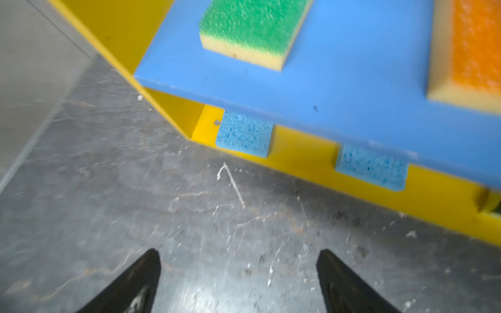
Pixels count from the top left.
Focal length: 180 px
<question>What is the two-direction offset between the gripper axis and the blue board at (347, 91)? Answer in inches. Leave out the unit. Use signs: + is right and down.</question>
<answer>3.0, -2.8</answer>
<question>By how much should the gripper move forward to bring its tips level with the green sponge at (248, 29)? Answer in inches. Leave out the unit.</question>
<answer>3.4</answer>
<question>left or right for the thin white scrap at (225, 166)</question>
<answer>left</answer>
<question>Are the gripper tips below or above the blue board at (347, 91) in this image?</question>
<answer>below</answer>
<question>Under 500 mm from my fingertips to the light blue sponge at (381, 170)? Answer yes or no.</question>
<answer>yes</answer>
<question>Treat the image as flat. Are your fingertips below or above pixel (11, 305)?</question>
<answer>above</answer>
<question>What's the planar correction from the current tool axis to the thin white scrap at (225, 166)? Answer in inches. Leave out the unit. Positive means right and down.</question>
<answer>-0.7, 1.8</answer>
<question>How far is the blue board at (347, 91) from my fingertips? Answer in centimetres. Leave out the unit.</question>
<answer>12.4</answer>
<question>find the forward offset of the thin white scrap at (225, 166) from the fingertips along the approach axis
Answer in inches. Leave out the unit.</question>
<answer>6.8</answer>
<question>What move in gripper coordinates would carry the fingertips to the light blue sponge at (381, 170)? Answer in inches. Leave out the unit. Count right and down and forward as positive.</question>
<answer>7.0, 0.9, 4.8</answer>
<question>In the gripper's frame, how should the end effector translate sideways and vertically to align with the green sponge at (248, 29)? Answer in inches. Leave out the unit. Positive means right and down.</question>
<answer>0.3, -4.2</answer>
